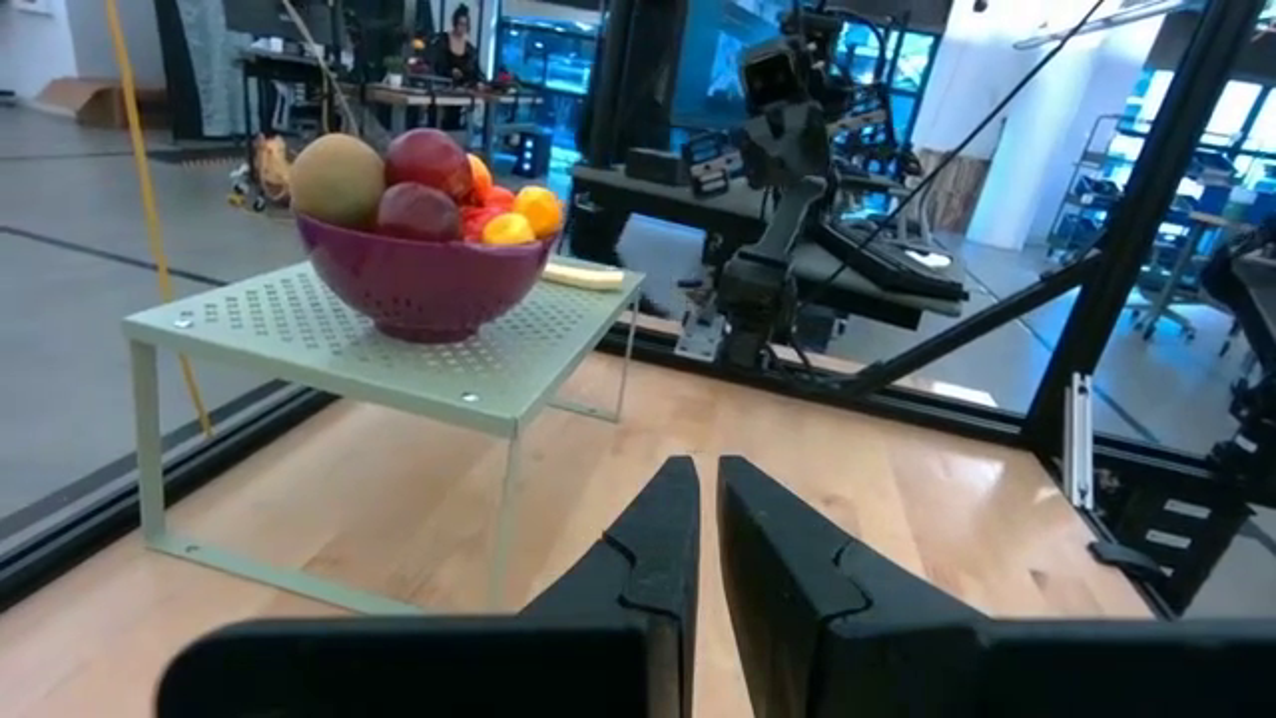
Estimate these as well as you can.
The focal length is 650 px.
Query: Tell me how wide the olive-brown kiwi is.
Result: around 0.048 meters
Query: Give the depth of the dark red bowl relative to the camera.
Result: around 0.331 meters
